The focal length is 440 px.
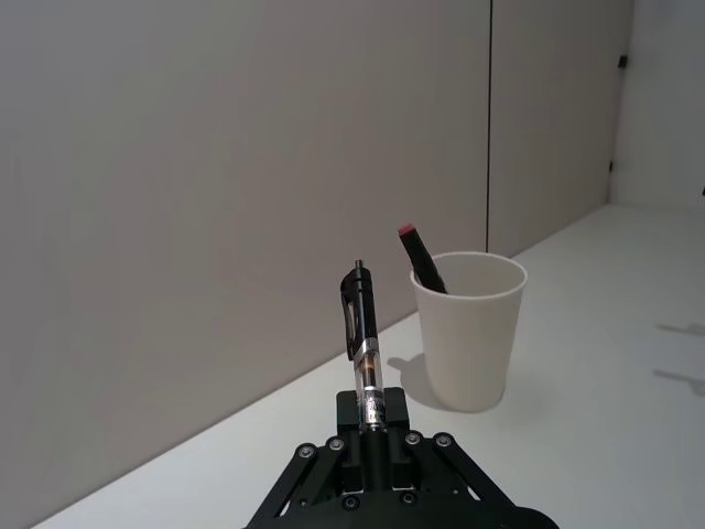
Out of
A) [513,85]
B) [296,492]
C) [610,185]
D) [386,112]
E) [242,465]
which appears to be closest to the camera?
[296,492]

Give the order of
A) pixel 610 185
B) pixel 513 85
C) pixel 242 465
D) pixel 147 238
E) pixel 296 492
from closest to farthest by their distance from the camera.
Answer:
1. pixel 296 492
2. pixel 147 238
3. pixel 242 465
4. pixel 513 85
5. pixel 610 185

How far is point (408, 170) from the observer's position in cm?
46.3

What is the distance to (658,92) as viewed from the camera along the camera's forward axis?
71.3 cm

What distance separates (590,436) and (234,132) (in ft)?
1.156

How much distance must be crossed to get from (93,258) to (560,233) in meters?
0.681

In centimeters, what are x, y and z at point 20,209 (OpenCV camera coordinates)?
(-19.4, -2.9, 25.0)

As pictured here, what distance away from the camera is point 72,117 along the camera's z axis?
0.257 metres

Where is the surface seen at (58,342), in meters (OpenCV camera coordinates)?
(-0.191, 0.054, 0.278)

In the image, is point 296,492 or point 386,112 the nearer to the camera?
point 296,492

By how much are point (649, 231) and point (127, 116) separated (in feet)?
2.486

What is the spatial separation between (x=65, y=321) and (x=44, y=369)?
0.033 m

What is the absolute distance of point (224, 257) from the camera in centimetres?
34.5

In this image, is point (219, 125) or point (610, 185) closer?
point (219, 125)

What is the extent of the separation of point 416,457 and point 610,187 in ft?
2.816

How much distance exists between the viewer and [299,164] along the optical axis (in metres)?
0.371

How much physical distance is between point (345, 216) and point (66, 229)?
22.9cm

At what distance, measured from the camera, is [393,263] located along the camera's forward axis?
48.0 centimetres

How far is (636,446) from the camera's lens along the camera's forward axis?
0.311m

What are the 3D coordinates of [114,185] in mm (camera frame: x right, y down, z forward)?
(-156, -48, 280)

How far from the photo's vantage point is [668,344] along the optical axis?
419mm

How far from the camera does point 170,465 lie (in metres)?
0.324

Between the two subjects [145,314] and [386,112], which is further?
[386,112]
